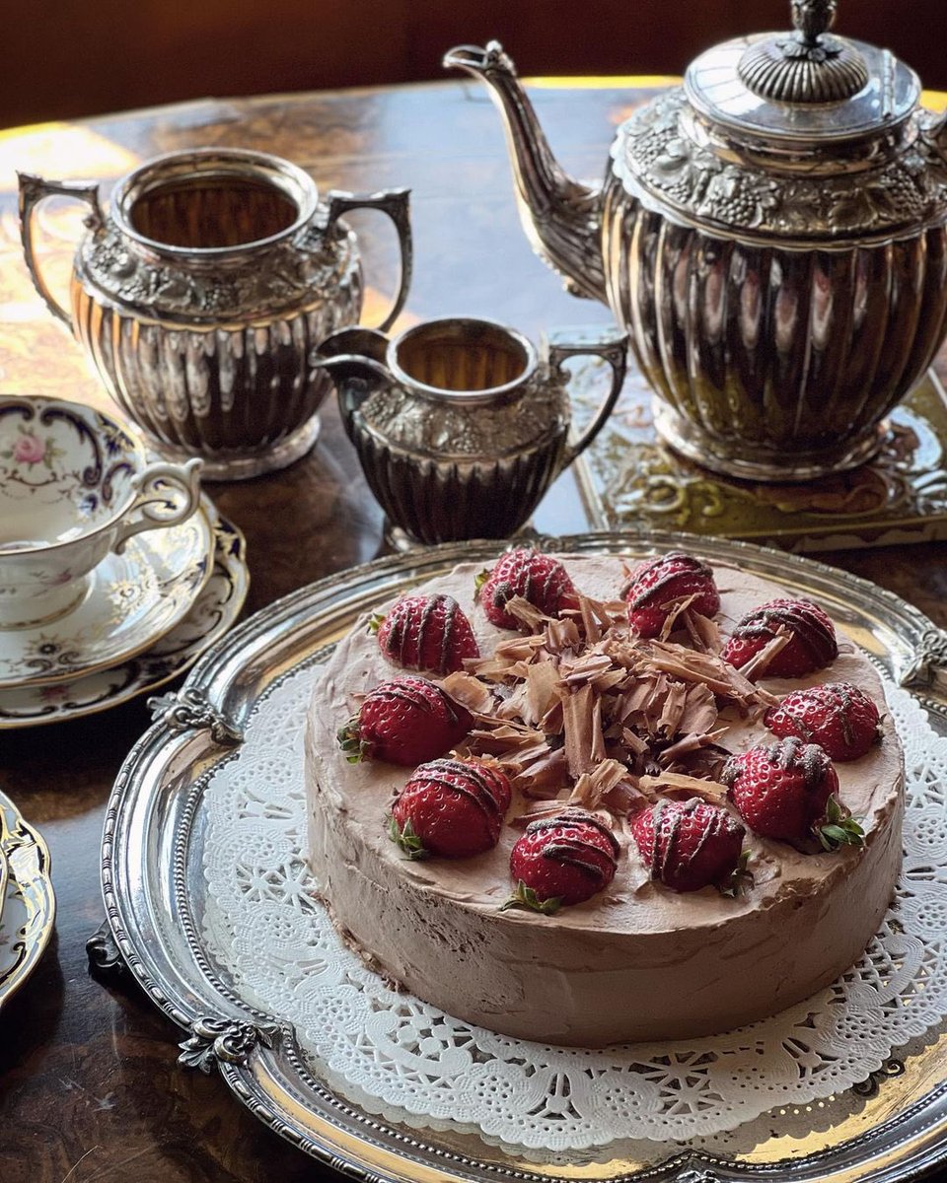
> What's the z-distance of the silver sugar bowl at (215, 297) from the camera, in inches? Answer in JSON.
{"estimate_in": 43.0}
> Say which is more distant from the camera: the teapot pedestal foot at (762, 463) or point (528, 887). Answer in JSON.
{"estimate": "teapot pedestal foot at (762, 463)"}
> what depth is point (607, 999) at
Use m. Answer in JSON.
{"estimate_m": 0.859}
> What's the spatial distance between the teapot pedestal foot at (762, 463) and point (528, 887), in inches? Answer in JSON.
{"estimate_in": 14.4}
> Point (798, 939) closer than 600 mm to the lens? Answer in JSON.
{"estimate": false}
